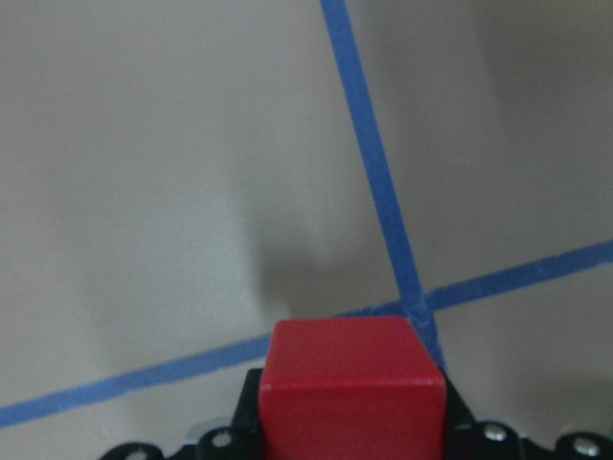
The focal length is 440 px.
How far from the camera would you say the spot at pixel (488, 87) is?
[1] 0.201 metres [2] 0.110 metres
[1]
Distance of the spot at pixel (110, 189) from the lens?
[1] 0.213 metres [2] 0.062 metres [3] 0.115 metres [4] 0.394 metres
[1]
What distance is the spot at pixel (554, 374) from the camera at?
[1] 0.215 metres [2] 0.389 metres
[1]
Depth estimate for the spot at pixel (50, 120), please.
[1] 0.210 metres [2] 0.341 metres
[1]
